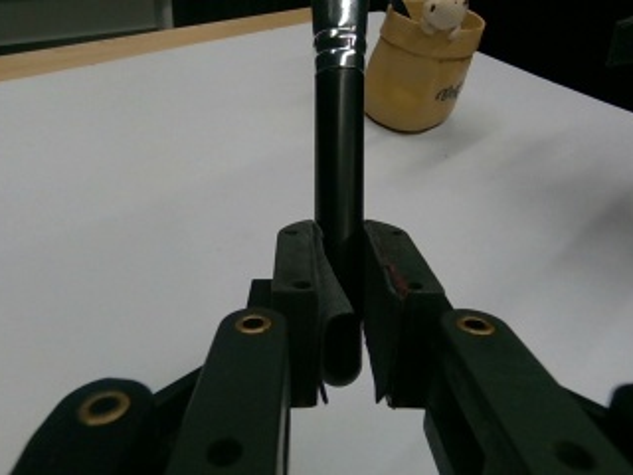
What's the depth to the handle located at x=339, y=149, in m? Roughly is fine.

0.09

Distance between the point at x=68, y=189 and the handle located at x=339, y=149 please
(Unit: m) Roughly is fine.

0.21

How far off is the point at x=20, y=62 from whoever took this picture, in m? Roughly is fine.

0.38

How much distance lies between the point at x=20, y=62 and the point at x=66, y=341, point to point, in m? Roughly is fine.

0.34

